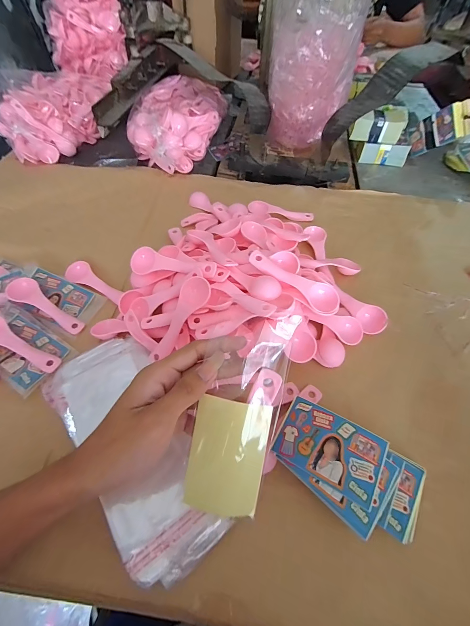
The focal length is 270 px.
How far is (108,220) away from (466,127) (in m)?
0.693

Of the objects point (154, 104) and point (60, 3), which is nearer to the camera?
point (154, 104)

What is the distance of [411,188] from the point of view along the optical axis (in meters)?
0.546

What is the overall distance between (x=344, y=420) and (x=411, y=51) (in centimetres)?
73.4

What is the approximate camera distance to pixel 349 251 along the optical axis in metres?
0.431

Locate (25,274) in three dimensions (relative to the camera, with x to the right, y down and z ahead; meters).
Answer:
(-0.291, -0.053, 0.378)

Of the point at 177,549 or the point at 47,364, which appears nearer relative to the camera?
the point at 177,549

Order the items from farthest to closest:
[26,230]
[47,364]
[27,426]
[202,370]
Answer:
[26,230], [27,426], [47,364], [202,370]

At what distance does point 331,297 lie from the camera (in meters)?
0.307

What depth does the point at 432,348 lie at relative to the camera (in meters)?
0.341

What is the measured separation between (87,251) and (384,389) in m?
0.468

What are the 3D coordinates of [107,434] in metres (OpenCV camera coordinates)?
(-0.087, 0.083, 0.186)

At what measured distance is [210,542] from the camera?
0.226m

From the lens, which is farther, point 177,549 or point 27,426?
point 27,426

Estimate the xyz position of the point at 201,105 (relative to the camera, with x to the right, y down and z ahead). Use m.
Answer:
(-0.067, -0.411, 0.539)

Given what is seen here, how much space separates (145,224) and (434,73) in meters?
0.747

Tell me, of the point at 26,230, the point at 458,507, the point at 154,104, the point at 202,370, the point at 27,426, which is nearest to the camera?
the point at 202,370

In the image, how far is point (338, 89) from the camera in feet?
1.639

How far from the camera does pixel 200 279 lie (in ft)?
0.983

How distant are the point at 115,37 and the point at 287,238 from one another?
2.419 feet

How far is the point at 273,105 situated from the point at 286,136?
0.060 m

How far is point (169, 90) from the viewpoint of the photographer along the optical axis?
0.589 meters

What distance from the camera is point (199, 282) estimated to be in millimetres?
300
